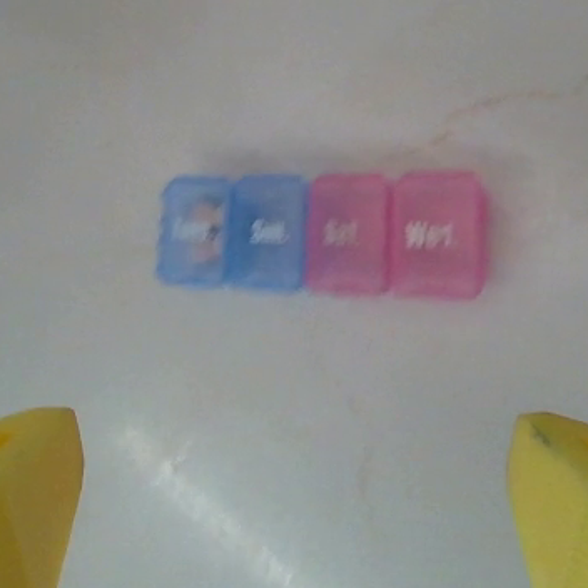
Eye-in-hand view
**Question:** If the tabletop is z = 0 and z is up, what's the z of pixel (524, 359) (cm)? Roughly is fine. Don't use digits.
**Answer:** Zero centimetres

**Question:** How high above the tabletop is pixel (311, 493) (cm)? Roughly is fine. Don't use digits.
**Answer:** Zero centimetres

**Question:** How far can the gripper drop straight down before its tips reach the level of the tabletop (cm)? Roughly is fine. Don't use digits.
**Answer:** Fourteen centimetres

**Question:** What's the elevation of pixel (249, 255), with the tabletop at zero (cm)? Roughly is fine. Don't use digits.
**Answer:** Two centimetres

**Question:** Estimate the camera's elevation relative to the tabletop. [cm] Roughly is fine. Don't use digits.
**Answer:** Twenty-three centimetres

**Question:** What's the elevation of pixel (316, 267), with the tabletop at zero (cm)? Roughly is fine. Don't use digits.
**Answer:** Two centimetres

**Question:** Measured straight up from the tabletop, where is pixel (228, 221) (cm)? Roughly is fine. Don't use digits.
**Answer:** Two centimetres

